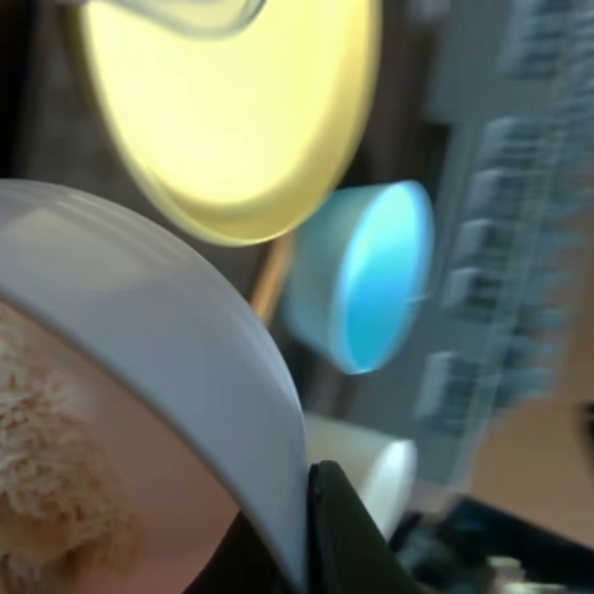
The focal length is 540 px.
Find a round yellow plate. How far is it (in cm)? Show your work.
Pixel: (235, 109)
Opposite edges: (226, 35), (226, 243)
Size in the image = 243 − 35 = 208 px
Physical size ≈ 9.2 cm
Distance = focal length × physical size / size in the image = 540 × 9.2 / 208 = 23.9 cm
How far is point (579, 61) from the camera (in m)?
0.40
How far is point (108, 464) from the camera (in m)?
0.13
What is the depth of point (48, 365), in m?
0.12
